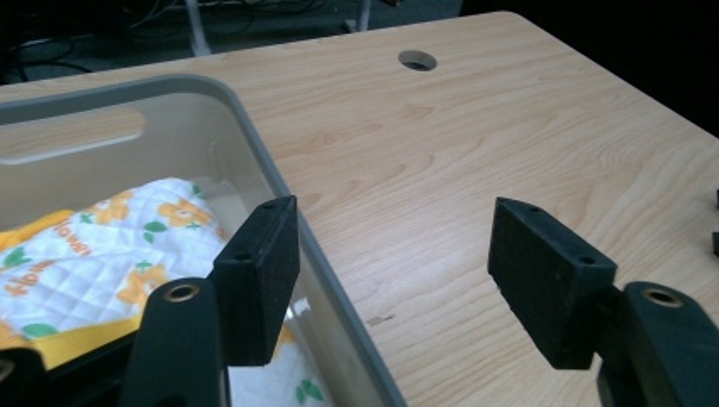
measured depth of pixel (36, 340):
15.6 cm
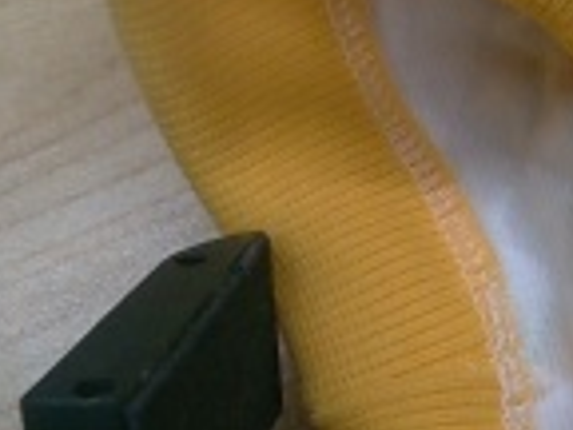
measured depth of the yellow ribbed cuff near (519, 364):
9.6 cm
